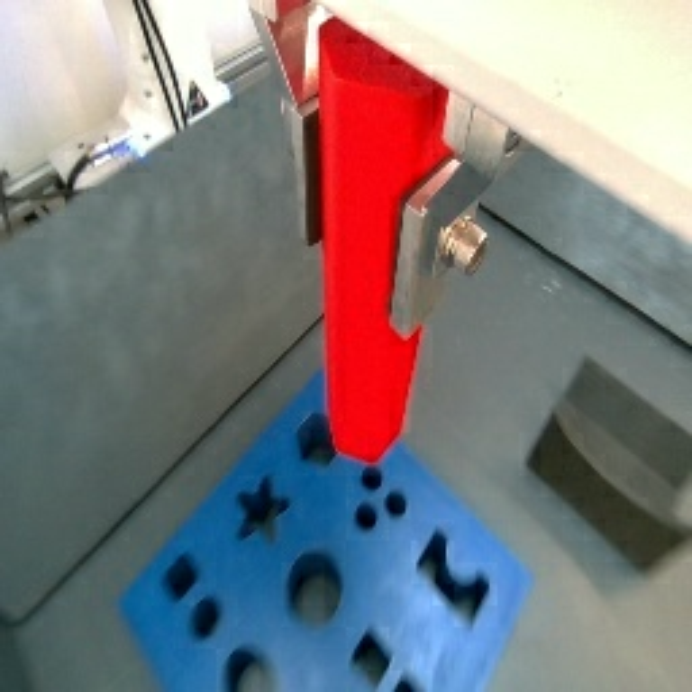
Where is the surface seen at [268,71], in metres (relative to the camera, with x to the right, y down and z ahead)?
(-0.148, -0.447, 0.903)

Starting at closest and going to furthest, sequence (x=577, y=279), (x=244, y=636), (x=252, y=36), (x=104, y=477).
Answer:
(x=244, y=636), (x=104, y=477), (x=577, y=279), (x=252, y=36)

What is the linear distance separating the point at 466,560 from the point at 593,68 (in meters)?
0.313

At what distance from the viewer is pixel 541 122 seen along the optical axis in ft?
0.227

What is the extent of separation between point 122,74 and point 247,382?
0.599 meters

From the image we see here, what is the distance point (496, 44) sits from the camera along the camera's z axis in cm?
7.1

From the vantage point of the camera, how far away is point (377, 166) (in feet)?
0.383

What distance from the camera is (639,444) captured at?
411 mm

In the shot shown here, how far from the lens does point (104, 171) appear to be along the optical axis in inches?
23.94

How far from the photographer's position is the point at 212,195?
439mm

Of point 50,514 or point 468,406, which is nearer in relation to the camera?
point 50,514

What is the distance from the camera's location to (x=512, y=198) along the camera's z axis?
0.579 meters

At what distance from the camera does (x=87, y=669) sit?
1.125 ft

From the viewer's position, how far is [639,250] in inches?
19.63

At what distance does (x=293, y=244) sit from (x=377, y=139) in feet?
1.264

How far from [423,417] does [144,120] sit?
0.455 meters

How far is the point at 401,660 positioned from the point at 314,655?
6.1cm

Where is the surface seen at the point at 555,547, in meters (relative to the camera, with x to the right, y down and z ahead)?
(0.197, 0.135, 0.380)

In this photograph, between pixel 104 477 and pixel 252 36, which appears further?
pixel 252 36

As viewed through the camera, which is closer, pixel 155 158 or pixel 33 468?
pixel 33 468

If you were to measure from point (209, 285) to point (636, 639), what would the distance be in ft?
1.482

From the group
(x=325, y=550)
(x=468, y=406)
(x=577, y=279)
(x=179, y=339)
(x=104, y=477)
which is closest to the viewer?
(x=325, y=550)

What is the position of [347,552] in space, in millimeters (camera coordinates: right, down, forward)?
(8, 121, 334)
